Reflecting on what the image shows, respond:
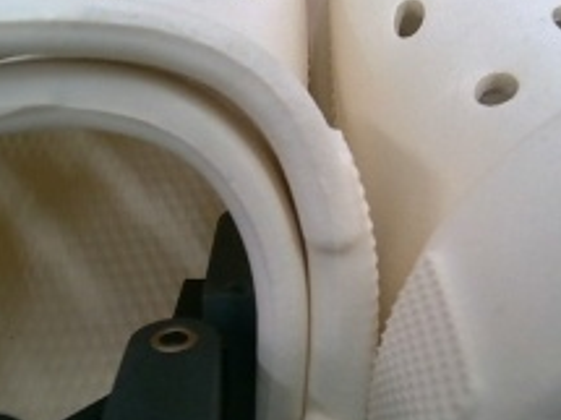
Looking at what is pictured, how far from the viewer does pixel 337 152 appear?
0.249 ft

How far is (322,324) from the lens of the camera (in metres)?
0.077

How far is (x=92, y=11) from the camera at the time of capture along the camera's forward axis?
68 mm

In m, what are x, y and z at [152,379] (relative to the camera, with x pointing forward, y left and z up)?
(0.066, 0.015, -0.020)

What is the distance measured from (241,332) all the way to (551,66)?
6.0 centimetres

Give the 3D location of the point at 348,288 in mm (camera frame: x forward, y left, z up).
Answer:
(76, -9, -11)

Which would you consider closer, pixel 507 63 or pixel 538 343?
pixel 538 343

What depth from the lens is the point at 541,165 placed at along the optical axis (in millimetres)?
58

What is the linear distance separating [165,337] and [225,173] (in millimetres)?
23

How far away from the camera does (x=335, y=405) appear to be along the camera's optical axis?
78mm

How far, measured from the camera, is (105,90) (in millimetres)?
73

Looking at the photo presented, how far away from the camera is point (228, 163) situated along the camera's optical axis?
7.5 centimetres

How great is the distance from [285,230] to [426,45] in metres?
0.043

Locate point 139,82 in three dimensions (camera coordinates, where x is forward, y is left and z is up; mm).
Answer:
(74, 18, 17)

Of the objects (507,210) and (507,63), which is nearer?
(507,210)

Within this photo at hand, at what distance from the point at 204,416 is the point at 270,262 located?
0.91 inches

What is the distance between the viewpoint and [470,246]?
0.062 meters

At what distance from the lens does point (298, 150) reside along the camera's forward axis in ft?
0.245

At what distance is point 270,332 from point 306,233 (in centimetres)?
1.4
